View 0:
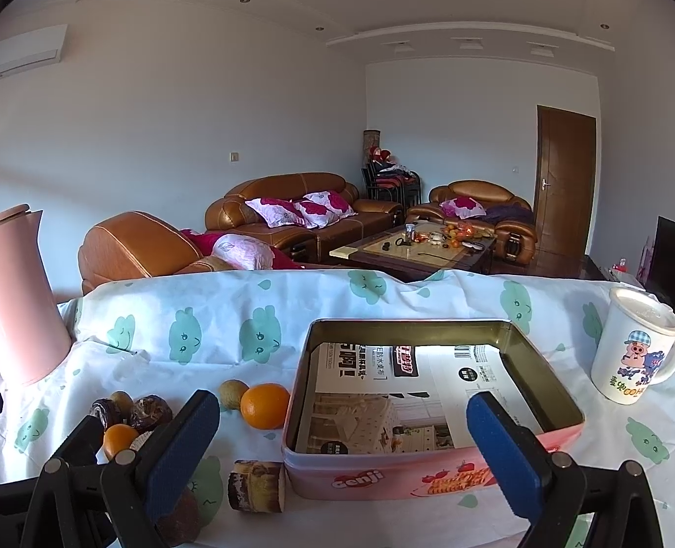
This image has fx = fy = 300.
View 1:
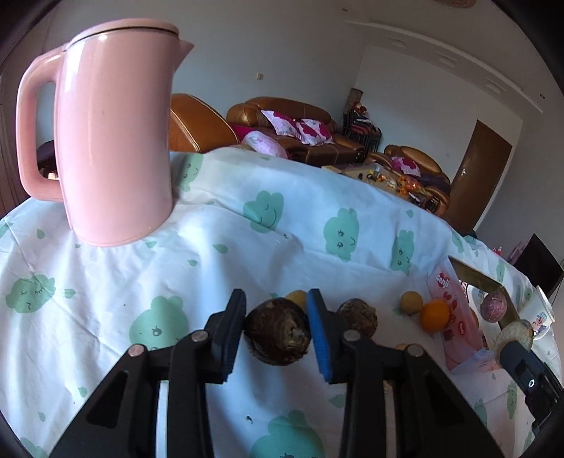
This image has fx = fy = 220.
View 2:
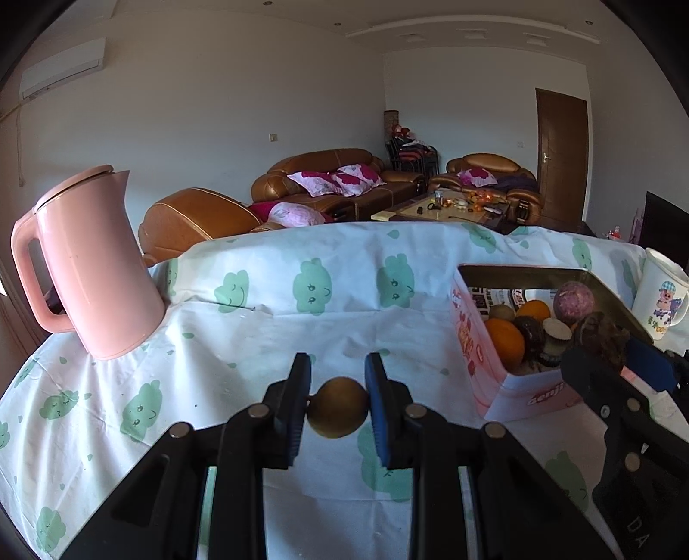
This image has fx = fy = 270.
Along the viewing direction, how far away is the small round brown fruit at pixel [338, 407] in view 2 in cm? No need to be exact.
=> 9 centimetres
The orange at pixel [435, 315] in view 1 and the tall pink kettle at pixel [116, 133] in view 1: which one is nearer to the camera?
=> the tall pink kettle
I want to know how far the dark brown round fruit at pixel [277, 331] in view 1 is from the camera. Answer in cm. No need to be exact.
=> 10 centimetres
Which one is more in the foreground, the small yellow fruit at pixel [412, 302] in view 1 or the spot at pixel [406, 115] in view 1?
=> the small yellow fruit at pixel [412, 302] in view 1
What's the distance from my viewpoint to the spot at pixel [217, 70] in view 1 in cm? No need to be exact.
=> 172 centimetres
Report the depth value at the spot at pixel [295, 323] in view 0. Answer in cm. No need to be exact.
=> 30 centimetres
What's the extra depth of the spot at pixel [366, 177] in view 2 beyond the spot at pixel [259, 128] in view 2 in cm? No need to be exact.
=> 56 centimetres
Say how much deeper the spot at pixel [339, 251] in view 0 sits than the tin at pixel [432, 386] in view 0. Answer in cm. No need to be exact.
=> 156 centimetres
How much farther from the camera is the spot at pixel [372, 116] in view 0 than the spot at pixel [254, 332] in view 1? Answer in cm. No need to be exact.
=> 422 centimetres
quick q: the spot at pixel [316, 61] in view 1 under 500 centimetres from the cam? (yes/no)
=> yes
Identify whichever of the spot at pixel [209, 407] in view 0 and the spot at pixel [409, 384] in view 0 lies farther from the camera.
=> the spot at pixel [409, 384] in view 0
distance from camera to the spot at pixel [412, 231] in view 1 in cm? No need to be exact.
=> 25 centimetres
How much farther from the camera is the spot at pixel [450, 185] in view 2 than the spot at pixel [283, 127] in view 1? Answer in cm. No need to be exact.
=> 98 centimetres
